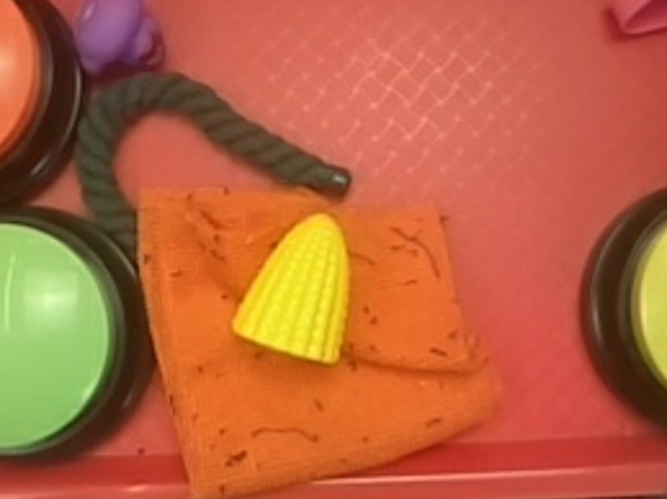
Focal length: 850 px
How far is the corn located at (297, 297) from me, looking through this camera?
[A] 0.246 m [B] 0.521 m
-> A
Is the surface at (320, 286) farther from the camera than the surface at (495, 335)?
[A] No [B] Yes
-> A
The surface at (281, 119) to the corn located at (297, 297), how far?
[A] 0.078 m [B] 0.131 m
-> A
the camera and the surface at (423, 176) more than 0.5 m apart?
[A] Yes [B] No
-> B
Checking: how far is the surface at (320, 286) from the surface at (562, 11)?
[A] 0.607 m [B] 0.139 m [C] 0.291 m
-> B
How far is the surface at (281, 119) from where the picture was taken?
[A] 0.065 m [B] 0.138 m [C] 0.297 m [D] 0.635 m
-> C
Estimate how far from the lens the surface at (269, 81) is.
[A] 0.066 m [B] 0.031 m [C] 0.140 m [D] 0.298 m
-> D
